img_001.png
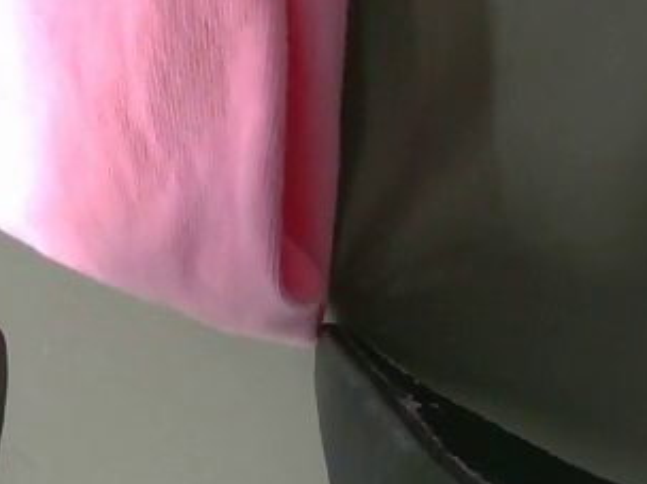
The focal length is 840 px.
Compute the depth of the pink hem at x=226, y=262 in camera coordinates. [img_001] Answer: 0.124 m.
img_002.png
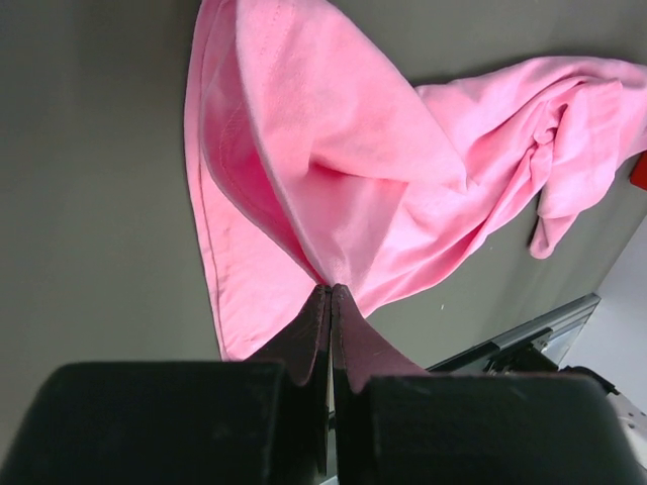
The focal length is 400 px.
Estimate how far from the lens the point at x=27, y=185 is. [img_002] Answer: 0.178 m.
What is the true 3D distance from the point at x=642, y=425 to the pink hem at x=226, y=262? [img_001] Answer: 0.061 m.
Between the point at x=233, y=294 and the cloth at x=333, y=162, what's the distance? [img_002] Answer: 0.120 m.
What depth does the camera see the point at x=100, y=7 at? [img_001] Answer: 0.117 m.
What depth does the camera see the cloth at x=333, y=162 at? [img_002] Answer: 0.225 m.
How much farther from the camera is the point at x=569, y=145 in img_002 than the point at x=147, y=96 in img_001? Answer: 0.249 m.
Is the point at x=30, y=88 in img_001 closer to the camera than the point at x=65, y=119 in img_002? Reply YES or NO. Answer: YES.
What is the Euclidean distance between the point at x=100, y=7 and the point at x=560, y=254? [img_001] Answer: 0.073 m.
